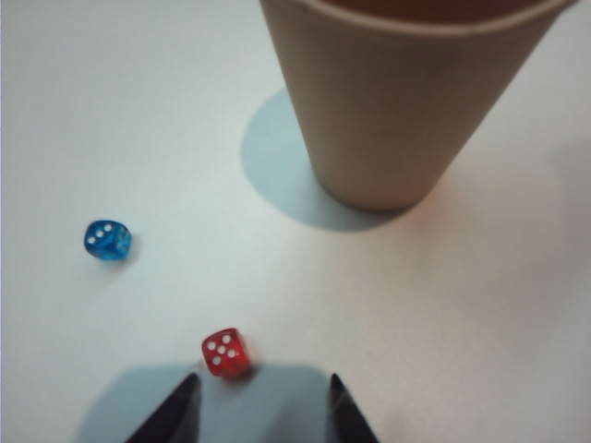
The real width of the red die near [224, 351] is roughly 12 millimetres.
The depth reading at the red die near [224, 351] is 129 millimetres.
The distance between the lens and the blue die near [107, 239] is 147 millimetres.
